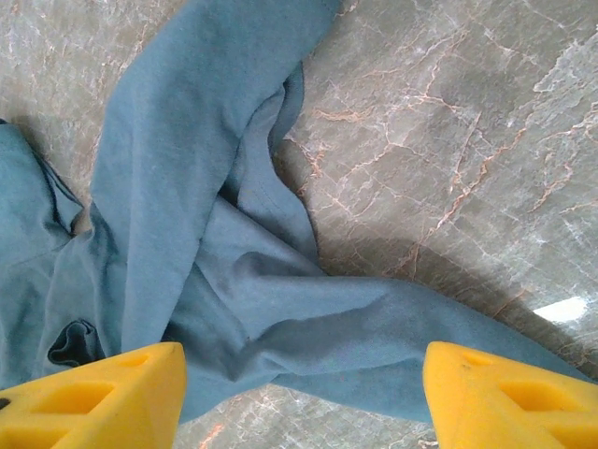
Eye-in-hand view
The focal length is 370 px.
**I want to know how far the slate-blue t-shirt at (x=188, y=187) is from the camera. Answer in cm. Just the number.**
19.4

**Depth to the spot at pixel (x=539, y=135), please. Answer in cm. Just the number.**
14.7

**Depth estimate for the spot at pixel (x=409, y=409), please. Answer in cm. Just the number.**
18.2

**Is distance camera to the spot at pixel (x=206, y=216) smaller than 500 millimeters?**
Yes

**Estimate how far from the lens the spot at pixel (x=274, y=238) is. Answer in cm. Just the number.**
19.8

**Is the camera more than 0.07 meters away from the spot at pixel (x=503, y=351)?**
Yes

